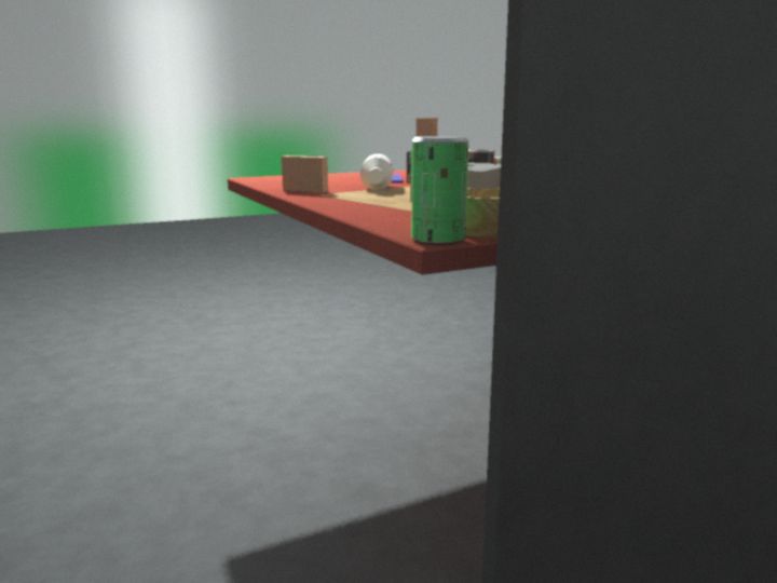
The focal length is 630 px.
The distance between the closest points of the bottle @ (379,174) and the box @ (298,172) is 0.064 metres.
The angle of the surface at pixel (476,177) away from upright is 1°.
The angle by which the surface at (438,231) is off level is 90°.
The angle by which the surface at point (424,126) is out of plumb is 0°.
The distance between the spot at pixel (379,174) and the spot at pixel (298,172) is 0.165 metres.
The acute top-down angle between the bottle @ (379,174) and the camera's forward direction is 1°.
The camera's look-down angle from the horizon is 16°.
